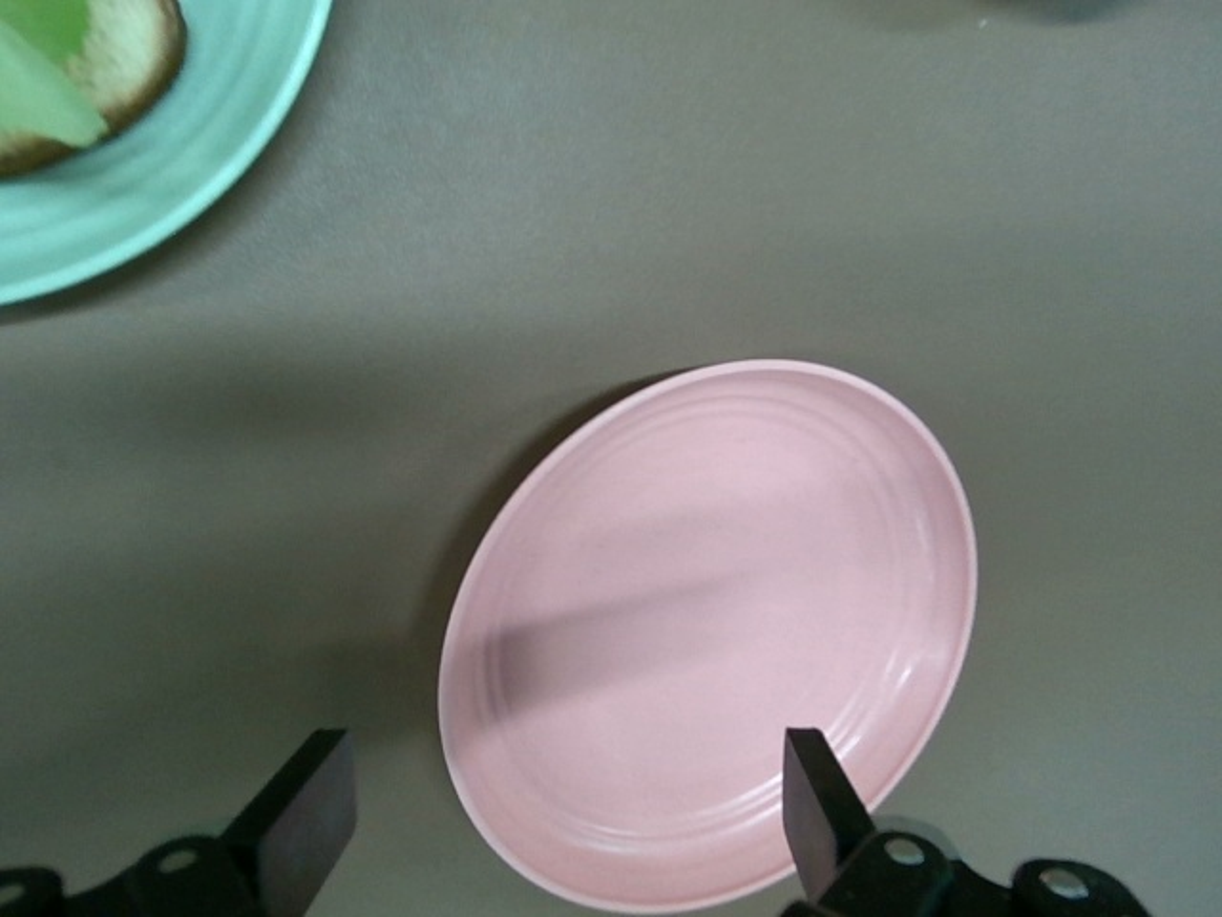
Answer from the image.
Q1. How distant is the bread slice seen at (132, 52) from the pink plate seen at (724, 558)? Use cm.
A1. 21.3 cm

